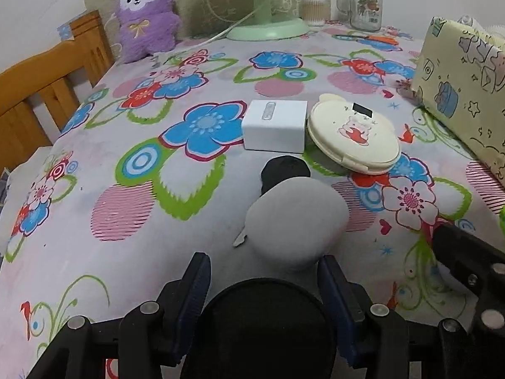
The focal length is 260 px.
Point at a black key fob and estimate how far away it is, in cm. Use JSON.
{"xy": [286, 170], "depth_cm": 16.8}
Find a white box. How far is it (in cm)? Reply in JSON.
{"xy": [276, 126], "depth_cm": 17.5}
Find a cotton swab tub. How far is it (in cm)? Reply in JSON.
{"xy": [314, 10], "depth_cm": 46.2}
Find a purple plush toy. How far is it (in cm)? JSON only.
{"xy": [146, 13], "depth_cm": 37.4}
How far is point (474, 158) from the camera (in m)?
0.17
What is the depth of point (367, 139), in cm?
16.7
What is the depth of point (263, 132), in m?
0.18
